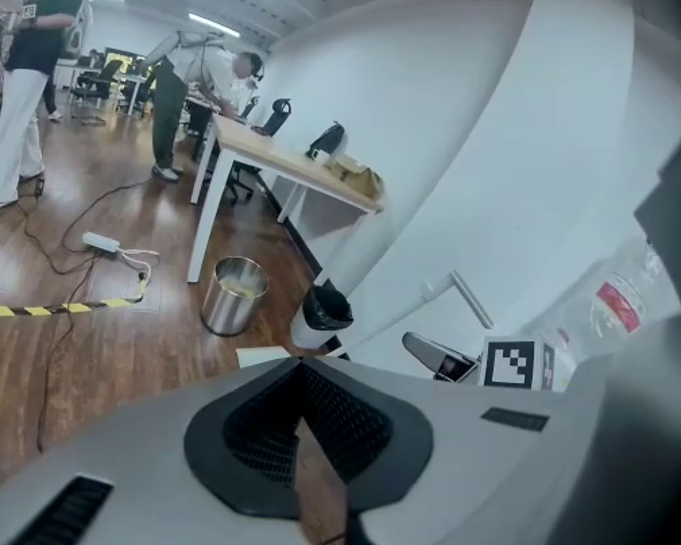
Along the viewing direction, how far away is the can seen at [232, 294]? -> It's 69.3 centimetres away.
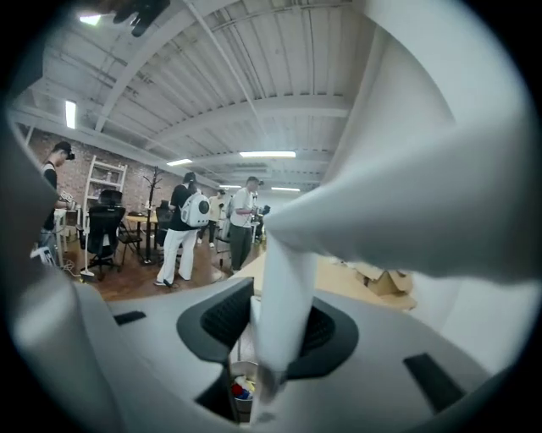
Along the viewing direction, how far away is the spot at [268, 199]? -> It's 495.2 centimetres away.
